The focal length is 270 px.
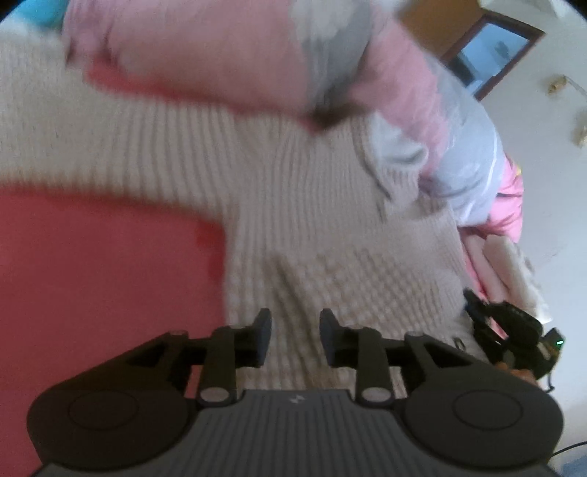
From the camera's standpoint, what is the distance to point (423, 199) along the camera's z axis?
1.695 ft

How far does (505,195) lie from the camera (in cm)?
59.5

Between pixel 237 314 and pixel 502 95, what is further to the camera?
pixel 502 95

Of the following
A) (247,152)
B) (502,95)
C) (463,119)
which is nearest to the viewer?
(247,152)

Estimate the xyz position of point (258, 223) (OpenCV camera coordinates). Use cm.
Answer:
(-3.3, -2.4, 24.3)

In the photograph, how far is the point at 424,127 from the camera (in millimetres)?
406

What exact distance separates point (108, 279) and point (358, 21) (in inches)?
17.71

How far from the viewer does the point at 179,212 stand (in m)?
0.218

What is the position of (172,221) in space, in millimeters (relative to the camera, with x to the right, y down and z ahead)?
(-100, -23, 209)

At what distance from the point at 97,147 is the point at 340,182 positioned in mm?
310

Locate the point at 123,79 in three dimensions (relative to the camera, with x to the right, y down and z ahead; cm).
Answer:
(-23.0, -22.8, 26.4)

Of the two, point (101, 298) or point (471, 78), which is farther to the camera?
point (471, 78)

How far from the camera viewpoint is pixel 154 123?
0.814 feet

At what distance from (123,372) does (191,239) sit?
0.157m

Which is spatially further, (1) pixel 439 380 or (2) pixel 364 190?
(2) pixel 364 190

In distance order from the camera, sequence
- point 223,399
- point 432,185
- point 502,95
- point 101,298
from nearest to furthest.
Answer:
point 223,399 → point 101,298 → point 432,185 → point 502,95

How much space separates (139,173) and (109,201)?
0.120 feet

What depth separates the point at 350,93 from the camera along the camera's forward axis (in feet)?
1.341

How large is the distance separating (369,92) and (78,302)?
467 millimetres

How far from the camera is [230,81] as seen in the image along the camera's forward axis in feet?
1.033

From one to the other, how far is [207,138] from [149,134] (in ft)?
0.215

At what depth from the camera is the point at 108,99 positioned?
0.769ft

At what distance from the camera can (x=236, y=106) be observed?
1.166 feet
